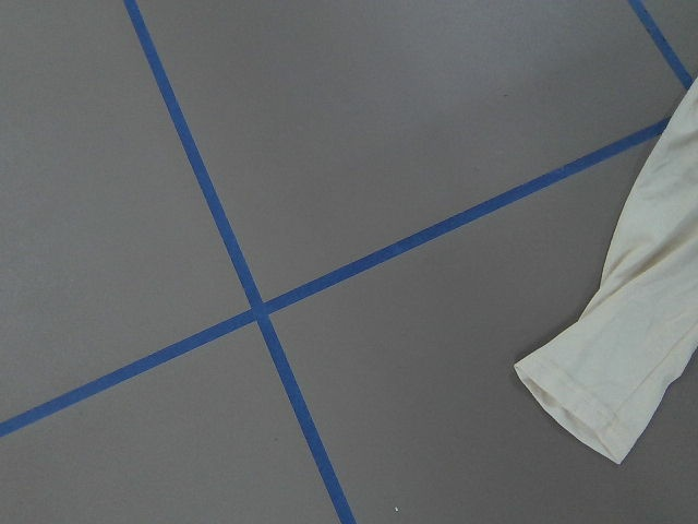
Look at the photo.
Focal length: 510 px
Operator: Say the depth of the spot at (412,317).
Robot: Estimated at 15.2 in.
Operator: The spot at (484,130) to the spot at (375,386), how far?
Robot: 8.8 in
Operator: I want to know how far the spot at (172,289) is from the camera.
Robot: That's 15.6 in.
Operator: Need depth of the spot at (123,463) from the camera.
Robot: Close to 14.6 in.
